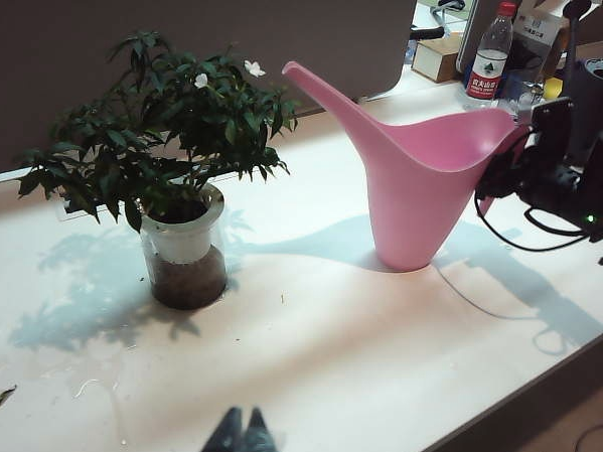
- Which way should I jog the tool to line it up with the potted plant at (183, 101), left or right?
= left
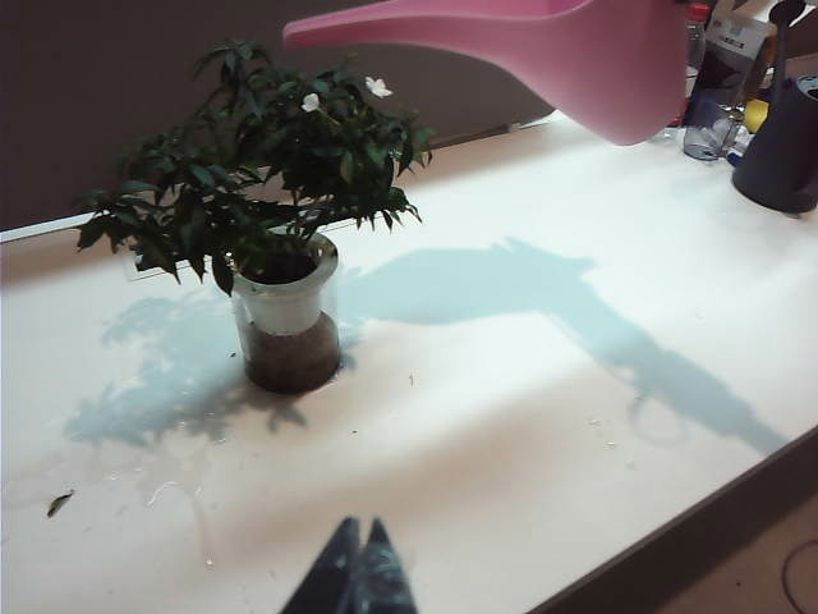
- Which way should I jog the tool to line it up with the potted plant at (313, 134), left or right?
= left
